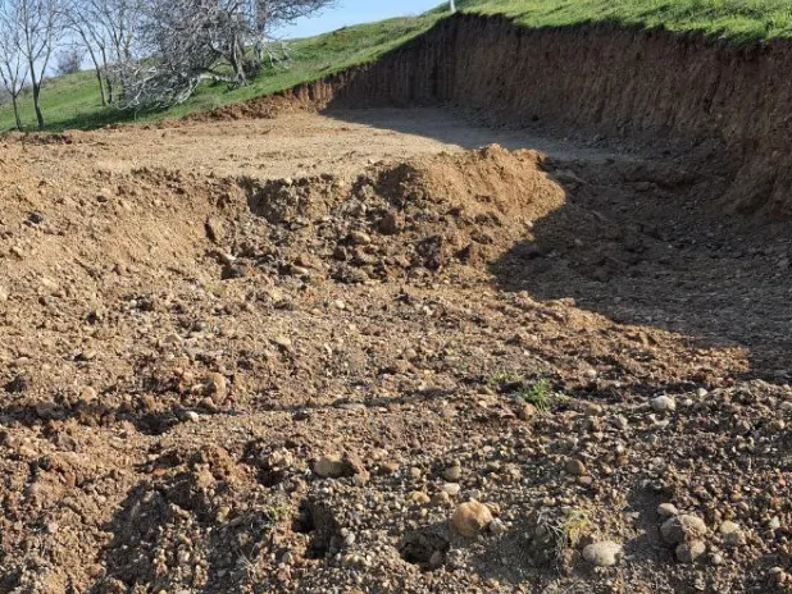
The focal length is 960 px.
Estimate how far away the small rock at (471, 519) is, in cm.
372.3
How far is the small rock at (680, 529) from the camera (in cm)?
346.7
